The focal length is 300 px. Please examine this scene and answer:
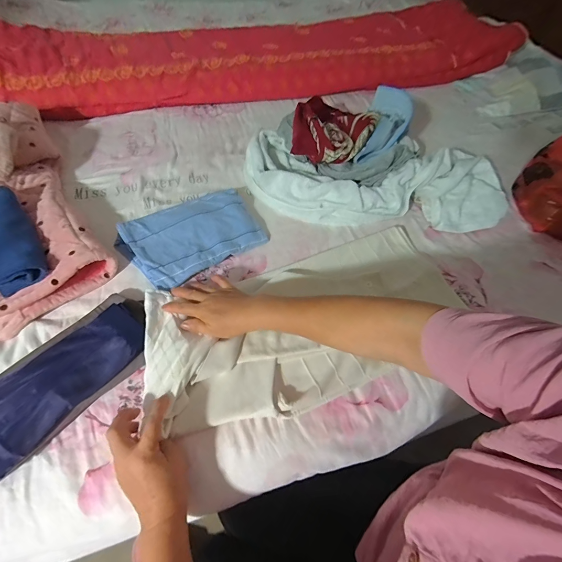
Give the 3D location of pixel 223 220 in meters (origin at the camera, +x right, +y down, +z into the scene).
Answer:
(-0.115, -0.119, 0.587)

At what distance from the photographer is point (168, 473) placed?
343mm

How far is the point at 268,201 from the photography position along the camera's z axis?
644mm

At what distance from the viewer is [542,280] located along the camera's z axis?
1.886 ft

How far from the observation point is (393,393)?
455 mm

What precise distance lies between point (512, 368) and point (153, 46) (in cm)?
115.4

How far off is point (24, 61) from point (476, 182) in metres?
1.127

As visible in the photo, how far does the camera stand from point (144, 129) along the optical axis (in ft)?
2.594

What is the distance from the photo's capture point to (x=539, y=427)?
8.14 inches

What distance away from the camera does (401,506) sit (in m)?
0.379

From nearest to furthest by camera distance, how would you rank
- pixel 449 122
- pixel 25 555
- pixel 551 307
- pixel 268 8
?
pixel 25 555
pixel 551 307
pixel 449 122
pixel 268 8

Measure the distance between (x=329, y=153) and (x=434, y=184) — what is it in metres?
0.240

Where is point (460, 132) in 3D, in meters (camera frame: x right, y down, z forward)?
(0.547, -0.451, 0.903)

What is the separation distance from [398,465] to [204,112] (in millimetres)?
949

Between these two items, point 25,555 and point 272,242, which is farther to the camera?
point 272,242

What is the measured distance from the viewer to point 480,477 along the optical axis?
24.7 cm

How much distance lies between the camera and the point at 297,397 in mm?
433

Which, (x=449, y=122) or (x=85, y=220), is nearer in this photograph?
(x=85, y=220)

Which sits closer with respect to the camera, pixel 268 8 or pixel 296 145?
pixel 296 145

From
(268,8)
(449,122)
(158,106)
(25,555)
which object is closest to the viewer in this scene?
(25,555)

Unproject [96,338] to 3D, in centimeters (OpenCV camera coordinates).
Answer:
(-27.2, 8.5, 43.8)

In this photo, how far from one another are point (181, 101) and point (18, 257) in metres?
0.584

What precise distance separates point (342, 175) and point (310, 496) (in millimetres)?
583
